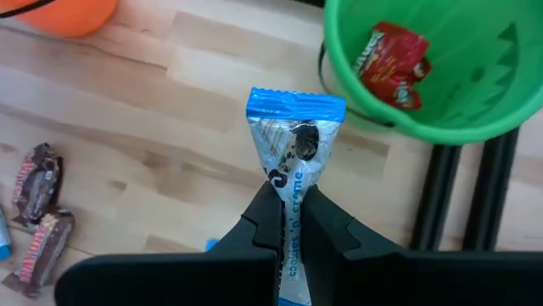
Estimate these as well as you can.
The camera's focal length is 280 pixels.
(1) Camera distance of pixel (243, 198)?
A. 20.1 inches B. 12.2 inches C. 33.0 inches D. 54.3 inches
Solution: B
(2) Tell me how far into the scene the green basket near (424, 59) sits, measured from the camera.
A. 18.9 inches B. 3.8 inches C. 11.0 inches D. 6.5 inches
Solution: C
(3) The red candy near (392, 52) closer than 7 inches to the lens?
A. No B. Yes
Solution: A
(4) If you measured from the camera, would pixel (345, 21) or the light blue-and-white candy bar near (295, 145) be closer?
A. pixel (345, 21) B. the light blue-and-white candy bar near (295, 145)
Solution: B
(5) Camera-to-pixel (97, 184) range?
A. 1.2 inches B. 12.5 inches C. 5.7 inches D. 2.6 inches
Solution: B
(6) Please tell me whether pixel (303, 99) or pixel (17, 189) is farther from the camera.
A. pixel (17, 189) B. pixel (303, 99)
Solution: A
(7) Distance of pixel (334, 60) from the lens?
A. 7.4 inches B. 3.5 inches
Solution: A
